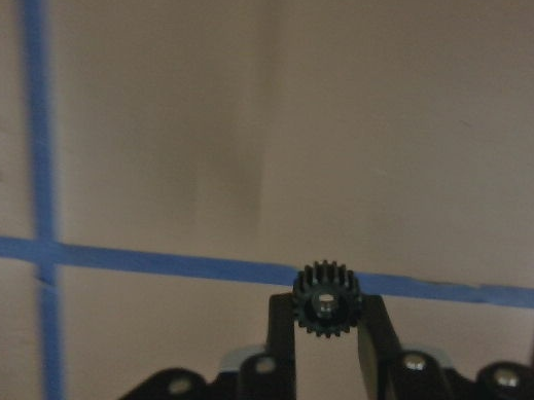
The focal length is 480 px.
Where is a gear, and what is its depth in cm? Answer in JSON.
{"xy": [325, 289], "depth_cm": 14.4}
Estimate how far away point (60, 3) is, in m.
0.18
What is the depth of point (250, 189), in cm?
20.4
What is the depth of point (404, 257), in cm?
21.5
